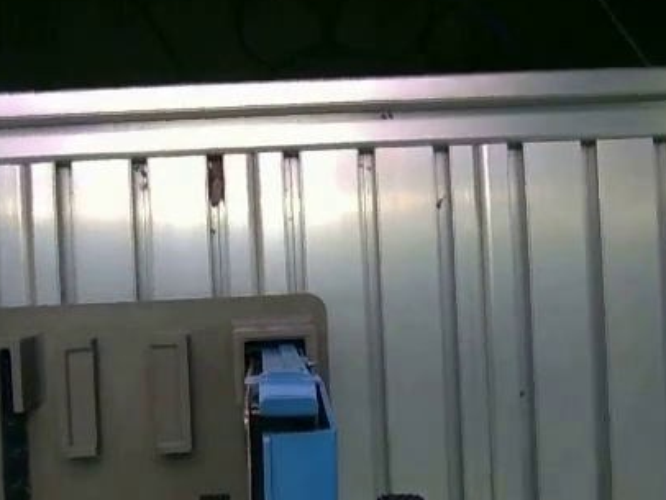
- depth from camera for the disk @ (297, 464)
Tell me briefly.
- Looks like 18.0 centimetres.
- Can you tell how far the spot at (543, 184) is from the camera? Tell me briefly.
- Looks like 36.1 centimetres.
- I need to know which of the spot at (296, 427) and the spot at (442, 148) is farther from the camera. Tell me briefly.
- Farther: the spot at (442, 148)
